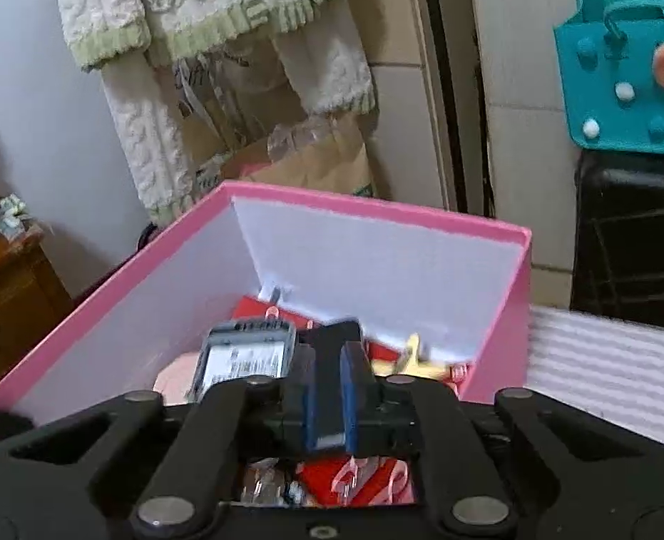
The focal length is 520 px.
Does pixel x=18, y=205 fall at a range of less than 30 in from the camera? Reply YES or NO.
NO
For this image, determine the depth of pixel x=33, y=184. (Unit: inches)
50.6 in
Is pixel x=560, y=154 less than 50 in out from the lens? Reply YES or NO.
YES
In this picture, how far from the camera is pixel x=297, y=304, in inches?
14.9 in
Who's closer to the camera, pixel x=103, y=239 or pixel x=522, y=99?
Pixel x=522, y=99
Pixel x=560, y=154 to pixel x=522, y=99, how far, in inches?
5.2 in
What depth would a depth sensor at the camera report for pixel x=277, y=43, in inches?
42.7 in
